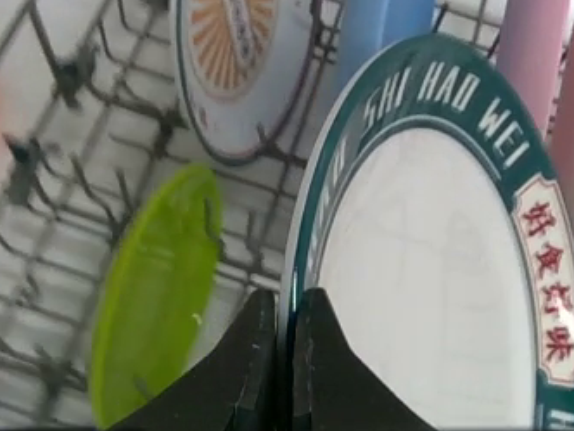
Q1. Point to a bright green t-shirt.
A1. I can't tell, because I don't see any bright green t-shirt.

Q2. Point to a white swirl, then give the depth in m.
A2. This photo doesn't show any white swirl.

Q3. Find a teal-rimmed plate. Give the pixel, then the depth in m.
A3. [443, 270], 0.228 metres

